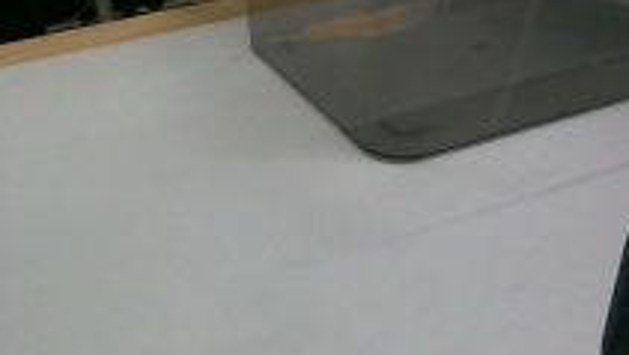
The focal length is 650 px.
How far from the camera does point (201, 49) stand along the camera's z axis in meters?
0.397

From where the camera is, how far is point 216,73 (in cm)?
37.0

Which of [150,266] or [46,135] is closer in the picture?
[150,266]

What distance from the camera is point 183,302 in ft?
0.718

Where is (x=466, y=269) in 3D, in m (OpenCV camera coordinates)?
(0.052, 0.033, 0.234)

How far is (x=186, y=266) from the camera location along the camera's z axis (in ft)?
0.769

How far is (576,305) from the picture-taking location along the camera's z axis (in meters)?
0.220

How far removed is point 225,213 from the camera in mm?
261

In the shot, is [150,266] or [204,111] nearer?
[150,266]

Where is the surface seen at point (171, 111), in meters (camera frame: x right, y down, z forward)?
(-0.075, -0.034, 0.333)

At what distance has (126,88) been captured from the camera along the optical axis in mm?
356

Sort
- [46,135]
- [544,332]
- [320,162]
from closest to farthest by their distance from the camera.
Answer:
[544,332] → [320,162] → [46,135]

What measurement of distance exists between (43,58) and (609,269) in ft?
1.148

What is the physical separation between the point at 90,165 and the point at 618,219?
8.66 inches

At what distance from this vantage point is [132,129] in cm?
31.8

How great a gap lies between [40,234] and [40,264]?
19 mm

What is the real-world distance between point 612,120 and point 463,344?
163 mm
